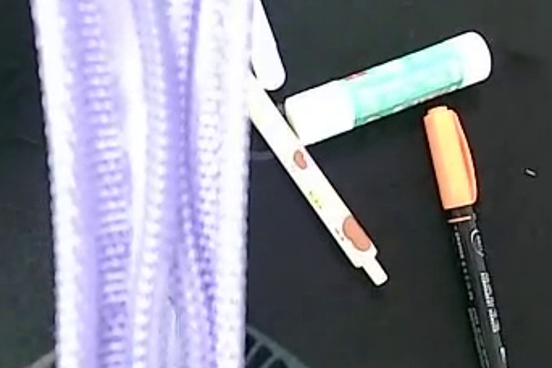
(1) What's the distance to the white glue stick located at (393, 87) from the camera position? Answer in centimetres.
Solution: 27.9
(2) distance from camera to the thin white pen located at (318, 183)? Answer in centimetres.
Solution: 28.4
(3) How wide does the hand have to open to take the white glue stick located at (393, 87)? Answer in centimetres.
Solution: 1.9
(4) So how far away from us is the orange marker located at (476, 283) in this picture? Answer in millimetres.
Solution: 289
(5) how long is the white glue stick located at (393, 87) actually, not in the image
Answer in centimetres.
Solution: 8.2
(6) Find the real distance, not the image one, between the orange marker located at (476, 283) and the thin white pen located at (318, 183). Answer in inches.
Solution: 2.9
